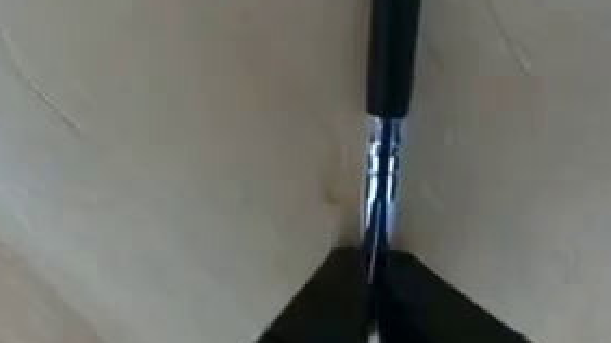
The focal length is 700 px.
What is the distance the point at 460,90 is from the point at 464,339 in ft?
0.10

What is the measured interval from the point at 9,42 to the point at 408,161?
5.0cm

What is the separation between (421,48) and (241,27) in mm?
21

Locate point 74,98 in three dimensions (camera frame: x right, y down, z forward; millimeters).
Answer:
(-28, -9, 85)

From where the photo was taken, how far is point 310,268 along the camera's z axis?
0.312 ft

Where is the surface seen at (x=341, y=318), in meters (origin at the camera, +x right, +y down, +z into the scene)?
(0.004, 0.016, 0.080)

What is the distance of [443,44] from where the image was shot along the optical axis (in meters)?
0.08

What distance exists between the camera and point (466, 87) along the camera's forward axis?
0.09 m

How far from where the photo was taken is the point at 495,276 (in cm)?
9.7

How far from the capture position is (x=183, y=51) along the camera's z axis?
8.3cm

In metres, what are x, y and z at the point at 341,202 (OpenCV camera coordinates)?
(0.005, 0.004, 0.092)

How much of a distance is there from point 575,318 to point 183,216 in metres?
0.06

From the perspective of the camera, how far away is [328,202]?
0.300 feet

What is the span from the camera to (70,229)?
0.300ft

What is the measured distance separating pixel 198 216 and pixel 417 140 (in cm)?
3.0

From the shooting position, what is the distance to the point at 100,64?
8.3cm

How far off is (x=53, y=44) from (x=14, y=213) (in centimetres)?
2.3

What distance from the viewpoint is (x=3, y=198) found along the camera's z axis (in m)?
0.09
